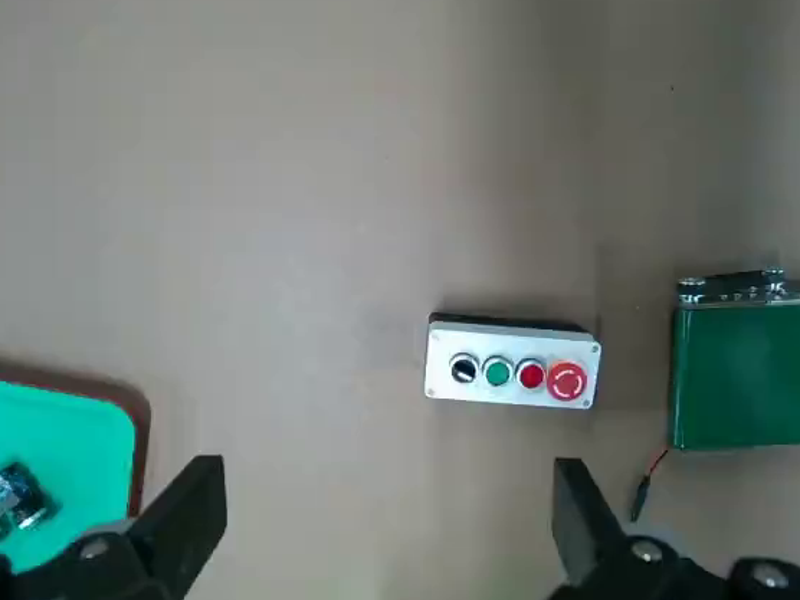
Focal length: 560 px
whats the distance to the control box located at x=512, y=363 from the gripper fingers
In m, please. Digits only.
0.405

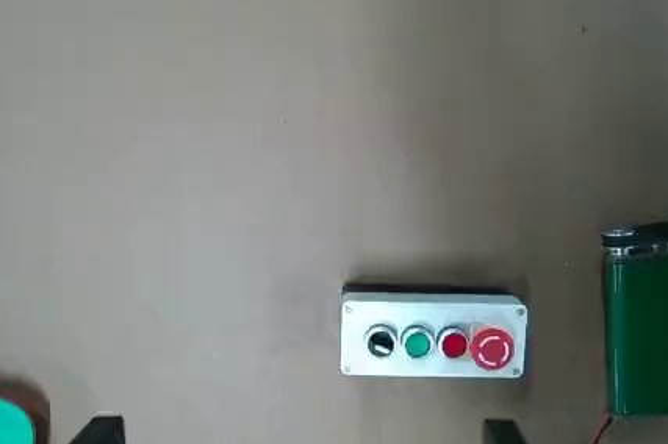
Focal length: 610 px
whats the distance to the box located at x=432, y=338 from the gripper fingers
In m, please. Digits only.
0.407

